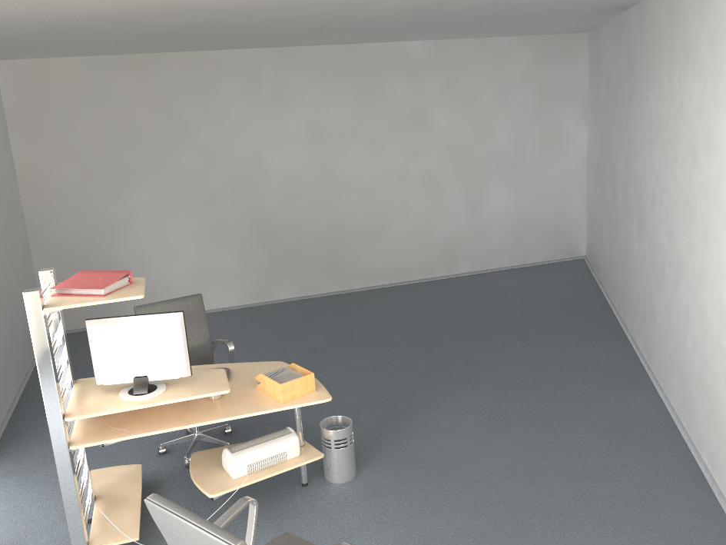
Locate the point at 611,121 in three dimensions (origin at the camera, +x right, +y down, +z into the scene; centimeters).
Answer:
(265, -162, 726)

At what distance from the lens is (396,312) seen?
768 cm

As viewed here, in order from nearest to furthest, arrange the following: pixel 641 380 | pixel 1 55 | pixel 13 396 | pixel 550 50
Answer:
pixel 641 380 → pixel 13 396 → pixel 1 55 → pixel 550 50

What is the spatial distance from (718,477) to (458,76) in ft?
19.1

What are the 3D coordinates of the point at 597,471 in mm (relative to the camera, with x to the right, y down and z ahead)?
(1466, 1245, 4271)

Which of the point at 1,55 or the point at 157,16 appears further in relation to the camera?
the point at 1,55

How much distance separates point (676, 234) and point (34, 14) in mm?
4447

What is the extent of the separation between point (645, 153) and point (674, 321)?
5.11 ft

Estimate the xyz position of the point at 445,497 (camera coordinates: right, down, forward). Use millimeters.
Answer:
(494, 1353, 4107)

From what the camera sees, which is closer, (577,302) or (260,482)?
(260,482)

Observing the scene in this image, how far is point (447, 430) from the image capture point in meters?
4.92

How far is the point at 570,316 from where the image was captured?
7.16m

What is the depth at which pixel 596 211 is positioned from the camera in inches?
332

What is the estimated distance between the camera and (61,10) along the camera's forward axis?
4074 millimetres

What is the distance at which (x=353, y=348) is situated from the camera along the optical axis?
6.66 m

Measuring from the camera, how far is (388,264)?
8.71m

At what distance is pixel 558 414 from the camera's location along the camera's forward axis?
5.04 m

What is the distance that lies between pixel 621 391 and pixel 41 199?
6.12m

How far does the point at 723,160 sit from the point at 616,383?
90.6 inches

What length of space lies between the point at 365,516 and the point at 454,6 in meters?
3.71

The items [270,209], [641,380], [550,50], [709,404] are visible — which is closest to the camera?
[709,404]

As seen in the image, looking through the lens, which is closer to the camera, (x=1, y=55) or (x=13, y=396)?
(x=13, y=396)

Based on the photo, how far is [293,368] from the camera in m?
4.10
